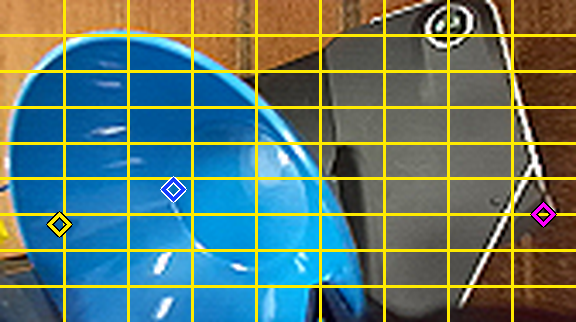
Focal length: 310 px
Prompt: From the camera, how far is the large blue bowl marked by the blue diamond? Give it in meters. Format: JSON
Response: {"result_m": 0.186}

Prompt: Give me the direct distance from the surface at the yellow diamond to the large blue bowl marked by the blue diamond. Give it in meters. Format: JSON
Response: {"result_m": 0.059}

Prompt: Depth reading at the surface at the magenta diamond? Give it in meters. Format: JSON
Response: {"result_m": 0.360}

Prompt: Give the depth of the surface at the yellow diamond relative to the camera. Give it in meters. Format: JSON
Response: {"result_m": 0.165}

